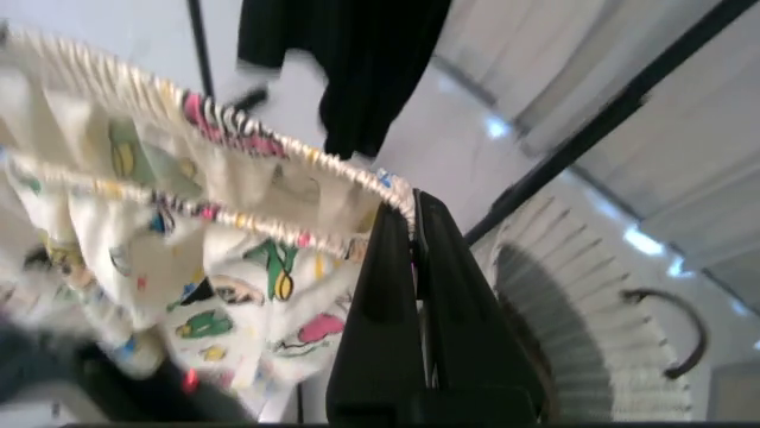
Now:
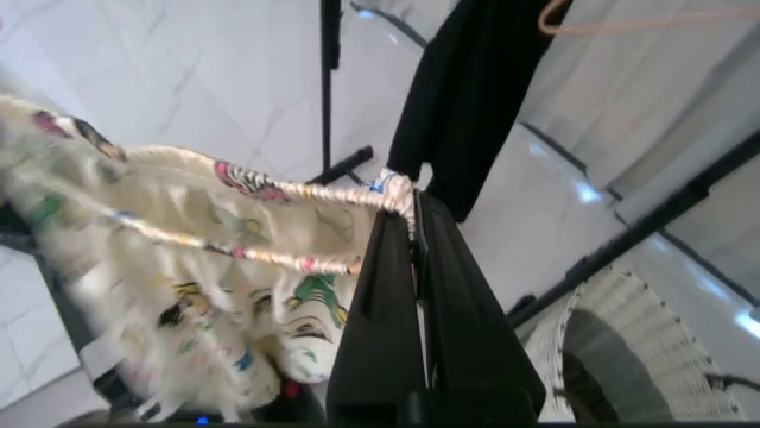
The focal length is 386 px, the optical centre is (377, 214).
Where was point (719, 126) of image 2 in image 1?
[617, 49]
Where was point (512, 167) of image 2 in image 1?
[423, 103]
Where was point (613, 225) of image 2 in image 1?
[521, 159]
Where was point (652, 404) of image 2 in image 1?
[572, 326]
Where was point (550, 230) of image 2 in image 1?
[464, 166]
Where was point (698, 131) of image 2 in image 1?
[599, 55]
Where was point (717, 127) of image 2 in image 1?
[616, 50]
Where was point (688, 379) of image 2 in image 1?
[606, 298]
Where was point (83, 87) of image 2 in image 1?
out of view
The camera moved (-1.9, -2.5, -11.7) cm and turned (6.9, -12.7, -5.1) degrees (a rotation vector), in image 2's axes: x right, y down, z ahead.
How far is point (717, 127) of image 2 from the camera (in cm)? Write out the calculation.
Match in image 1: (616, 50)
Lens distortion: too large to triangulate
Depth by eye ≈ 100.5 cm
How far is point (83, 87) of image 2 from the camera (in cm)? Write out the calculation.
Match in image 1: out of view, so can't triangulate
Depth by eye ≈ 139.9 cm
